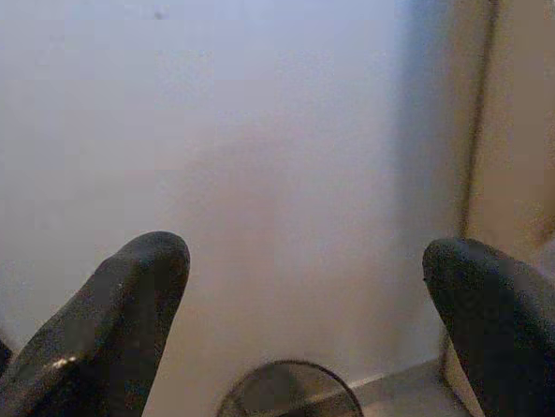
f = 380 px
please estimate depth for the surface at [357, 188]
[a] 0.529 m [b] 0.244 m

a

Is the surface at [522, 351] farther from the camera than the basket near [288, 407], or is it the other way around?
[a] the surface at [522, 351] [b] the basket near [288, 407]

b

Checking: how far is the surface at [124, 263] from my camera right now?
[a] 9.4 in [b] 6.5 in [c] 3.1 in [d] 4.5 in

c

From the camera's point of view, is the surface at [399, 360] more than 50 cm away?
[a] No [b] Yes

b

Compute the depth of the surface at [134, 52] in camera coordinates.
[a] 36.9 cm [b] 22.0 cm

a

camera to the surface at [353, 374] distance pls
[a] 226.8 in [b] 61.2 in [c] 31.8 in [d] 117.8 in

c

